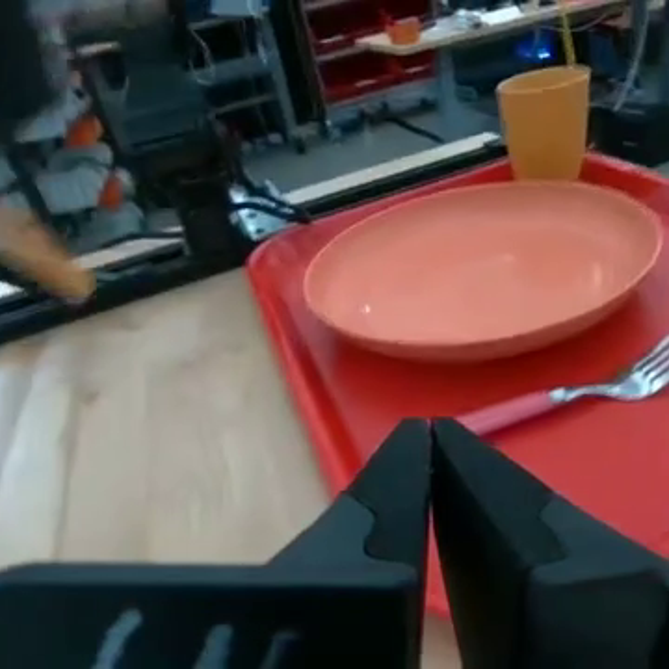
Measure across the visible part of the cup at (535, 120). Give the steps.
Real span ≈ 7.5 cm
Opposite edges: (500, 120), (588, 120)
Apparent span = 588 - 500 = 88 px
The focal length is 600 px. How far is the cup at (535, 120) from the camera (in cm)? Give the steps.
Depth = focal length * real span / apparent span = 600 * 7.5 / 88 = 51.1 cm
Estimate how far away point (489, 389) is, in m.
0.35
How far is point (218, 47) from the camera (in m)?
3.59
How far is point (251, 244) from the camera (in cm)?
58.0
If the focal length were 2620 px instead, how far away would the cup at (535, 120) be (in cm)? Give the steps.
Depth = focal length * real span / apparent span = 2620 * 7.5 / 88 = 223.3 cm
